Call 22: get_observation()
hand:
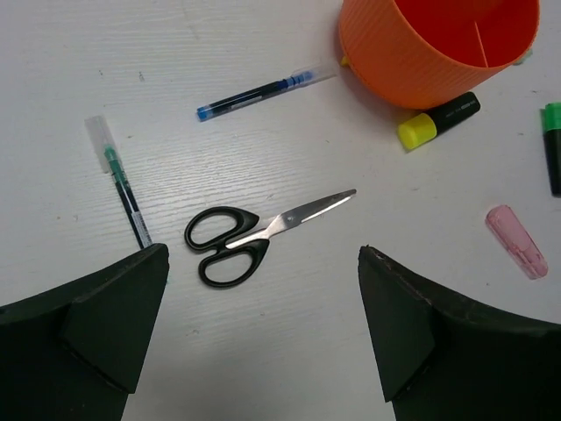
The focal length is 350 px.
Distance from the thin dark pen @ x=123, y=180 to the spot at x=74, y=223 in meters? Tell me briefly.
About 0.05m, straight-line.
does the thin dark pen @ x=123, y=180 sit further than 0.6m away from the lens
no
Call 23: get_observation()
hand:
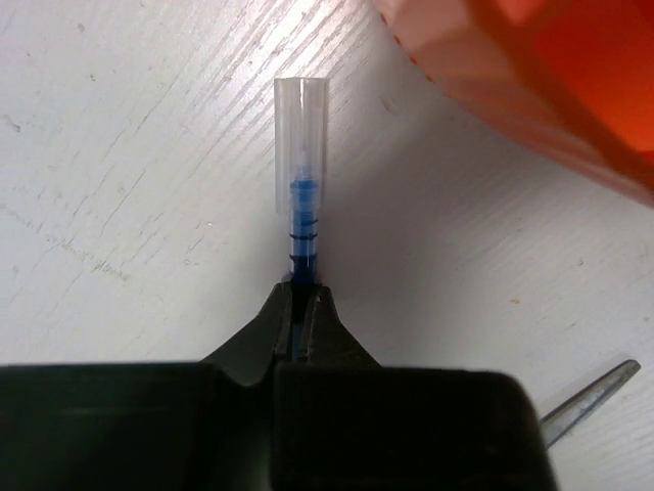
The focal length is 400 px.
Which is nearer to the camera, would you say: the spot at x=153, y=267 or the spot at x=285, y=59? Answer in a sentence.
The spot at x=285, y=59 is in front.
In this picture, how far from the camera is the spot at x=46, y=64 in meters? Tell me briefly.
Estimated at 0.13m.
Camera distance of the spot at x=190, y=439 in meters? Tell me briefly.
Close to 0.04m.
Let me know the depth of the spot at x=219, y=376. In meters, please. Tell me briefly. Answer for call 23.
Maybe 0.04m.
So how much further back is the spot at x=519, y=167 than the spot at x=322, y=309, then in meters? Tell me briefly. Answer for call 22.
by 0.08m
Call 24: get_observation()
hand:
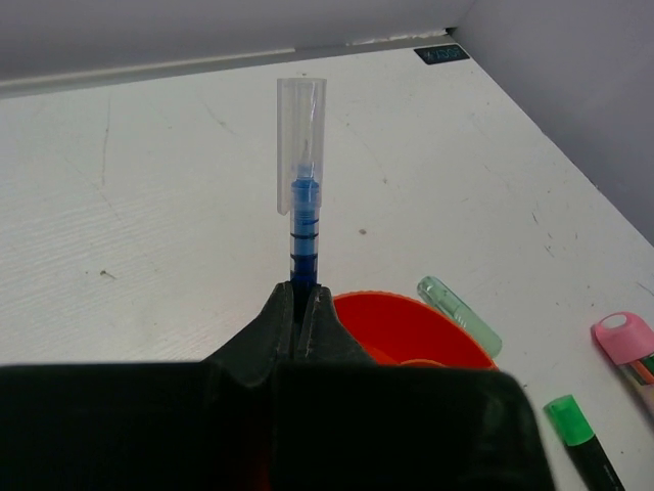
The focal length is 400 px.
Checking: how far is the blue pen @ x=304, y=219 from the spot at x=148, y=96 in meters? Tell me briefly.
Estimated: 0.29m.
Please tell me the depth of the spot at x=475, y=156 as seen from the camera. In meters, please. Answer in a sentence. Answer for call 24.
The spot at x=475, y=156 sits about 0.48m away.
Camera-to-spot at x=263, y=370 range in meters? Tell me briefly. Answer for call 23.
0.07m or so.
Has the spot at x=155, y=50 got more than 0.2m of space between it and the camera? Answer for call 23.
no
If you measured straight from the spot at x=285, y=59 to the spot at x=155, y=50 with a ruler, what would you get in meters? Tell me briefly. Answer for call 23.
0.04m or so.
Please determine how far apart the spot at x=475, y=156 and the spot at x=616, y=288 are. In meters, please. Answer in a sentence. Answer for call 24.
It's about 0.22m.
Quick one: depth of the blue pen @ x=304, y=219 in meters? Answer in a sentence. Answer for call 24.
I'd say 0.13m.
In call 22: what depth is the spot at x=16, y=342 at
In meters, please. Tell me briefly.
Around 0.06m.
